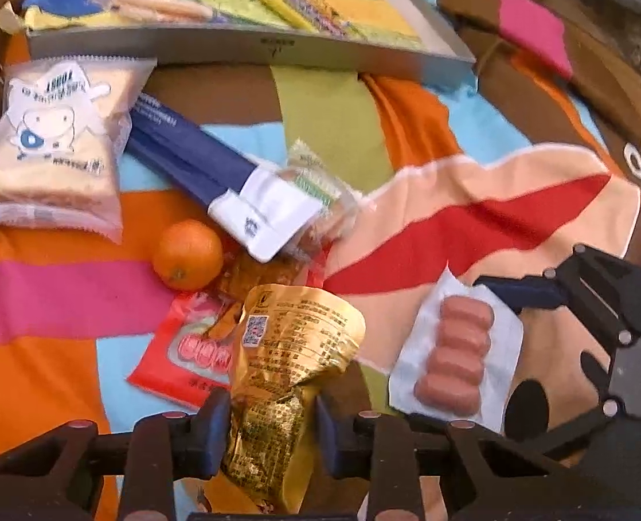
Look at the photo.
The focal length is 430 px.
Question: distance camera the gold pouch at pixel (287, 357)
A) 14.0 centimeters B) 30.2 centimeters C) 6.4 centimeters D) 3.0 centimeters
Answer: A) 14.0 centimeters

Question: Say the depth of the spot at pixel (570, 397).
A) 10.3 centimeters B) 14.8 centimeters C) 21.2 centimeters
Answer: C) 21.2 centimeters

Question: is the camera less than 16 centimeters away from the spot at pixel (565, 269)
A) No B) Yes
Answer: A) No

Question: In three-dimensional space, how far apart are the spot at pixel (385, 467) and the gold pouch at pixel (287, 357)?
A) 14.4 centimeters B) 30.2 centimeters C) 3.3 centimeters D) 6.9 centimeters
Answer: D) 6.9 centimeters

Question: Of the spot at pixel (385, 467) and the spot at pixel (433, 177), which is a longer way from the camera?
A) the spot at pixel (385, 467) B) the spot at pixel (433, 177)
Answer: B) the spot at pixel (433, 177)

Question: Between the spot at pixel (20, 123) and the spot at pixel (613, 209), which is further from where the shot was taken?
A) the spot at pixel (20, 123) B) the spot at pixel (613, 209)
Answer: B) the spot at pixel (613, 209)

